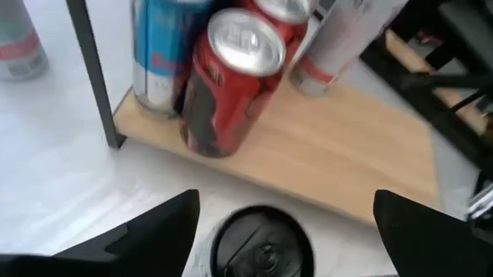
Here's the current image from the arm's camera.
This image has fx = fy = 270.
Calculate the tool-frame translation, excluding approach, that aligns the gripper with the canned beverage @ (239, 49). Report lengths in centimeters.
It's 2 centimeters left and 6 centimeters up in the gripper's frame.
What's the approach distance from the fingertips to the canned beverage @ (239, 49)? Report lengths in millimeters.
88 millimeters.
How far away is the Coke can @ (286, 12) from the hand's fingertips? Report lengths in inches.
Around 6 inches, I'd say.
